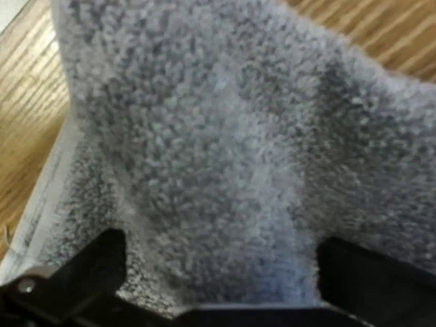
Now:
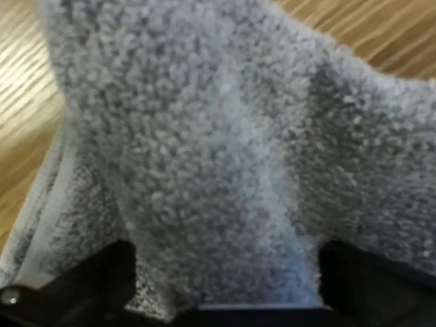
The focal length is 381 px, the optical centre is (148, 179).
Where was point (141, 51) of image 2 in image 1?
moved
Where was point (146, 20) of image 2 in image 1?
moved
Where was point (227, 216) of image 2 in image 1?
moved
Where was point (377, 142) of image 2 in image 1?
moved
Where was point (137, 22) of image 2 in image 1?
moved
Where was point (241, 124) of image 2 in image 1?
moved
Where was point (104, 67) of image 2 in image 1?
moved
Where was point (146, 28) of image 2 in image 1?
moved
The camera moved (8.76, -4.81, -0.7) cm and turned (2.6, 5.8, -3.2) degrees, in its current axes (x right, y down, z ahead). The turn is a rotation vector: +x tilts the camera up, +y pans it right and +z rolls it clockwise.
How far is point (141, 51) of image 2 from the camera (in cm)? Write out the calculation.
Match in image 1: it moved, so can't triangulate
Depth by eye ≈ 11.0 cm
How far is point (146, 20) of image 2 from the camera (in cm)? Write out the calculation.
Match in image 1: it moved, so can't triangulate
Depth by eye ≈ 10.9 cm
